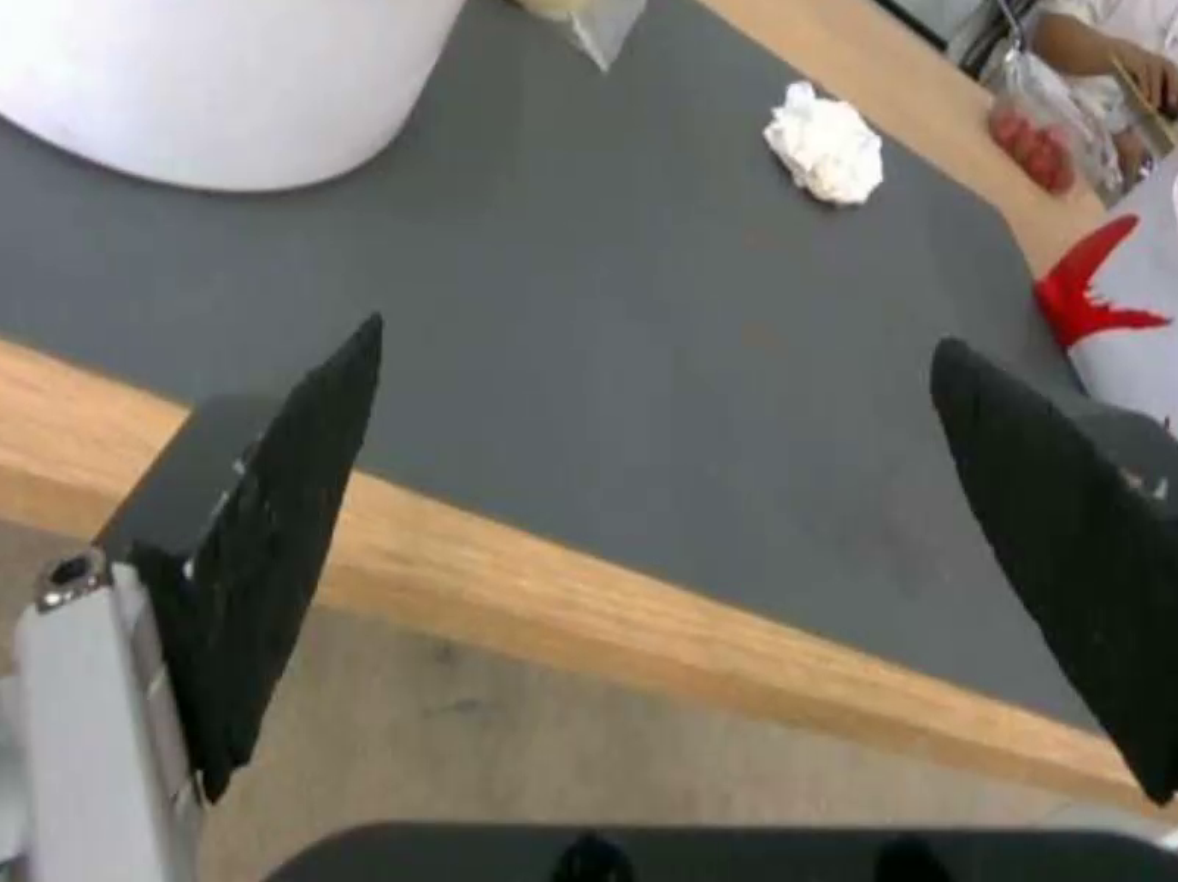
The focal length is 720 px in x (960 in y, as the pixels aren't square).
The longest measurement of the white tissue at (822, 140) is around 88 mm.
